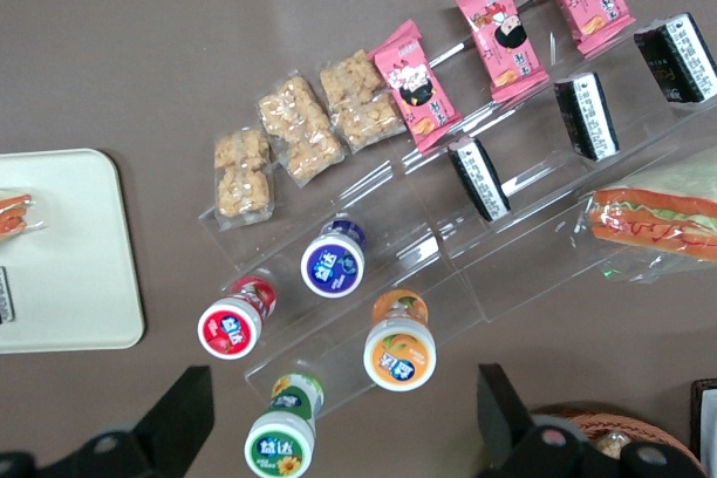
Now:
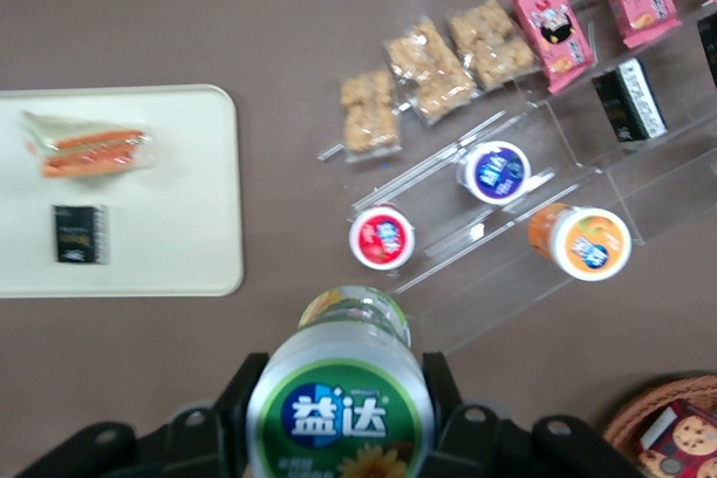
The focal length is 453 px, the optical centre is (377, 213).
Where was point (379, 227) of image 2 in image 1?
[222, 322]
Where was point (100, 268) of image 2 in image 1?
[8, 327]
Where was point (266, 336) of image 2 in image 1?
[174, 382]
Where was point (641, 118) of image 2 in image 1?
[482, 202]
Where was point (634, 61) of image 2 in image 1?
[472, 144]
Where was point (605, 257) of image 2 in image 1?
[411, 370]
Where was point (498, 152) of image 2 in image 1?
[330, 250]
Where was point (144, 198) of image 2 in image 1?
[41, 258]
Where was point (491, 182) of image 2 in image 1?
[325, 278]
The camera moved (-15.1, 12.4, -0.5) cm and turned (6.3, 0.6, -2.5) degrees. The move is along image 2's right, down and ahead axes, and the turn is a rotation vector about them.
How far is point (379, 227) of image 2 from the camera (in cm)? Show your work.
In image 1: (222, 322)
Lens distortion: small
With the camera's turn undone = (222, 322) rotated by (-6.3, -0.6, 2.5) degrees = (206, 370)
Shift in x = 206 - 379 = -173 px
Pixels from centre = 206 - 377 = -171 px
Depth = (focal length × move right - pixels from centre × move ahead) / shift = (453 × (-15.1) - (-171) × (-0.5)) / (-173) = (-6840.3 - 85.5) / (-173) = -6925.8 / (-173) = 40.0 cm
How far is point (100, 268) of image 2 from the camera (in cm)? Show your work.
In image 1: (8, 327)
Lens distortion: small
With the camera's turn undone = (8, 327) rotated by (-6.3, -0.6, 2.5) degrees = (-18, 366)
Shift in x = -18 - 100 = -118 px
Pixels from centre = -18 - 377 = -395 px
Depth = (focal length × move right - pixels from centre × move ahead) / shift = (453 × (-15.1) - (-395) × (-0.5)) / (-118) = (-6840.3 - 197.5) / (-118) = -7037.8 / (-118) = 59.6 cm
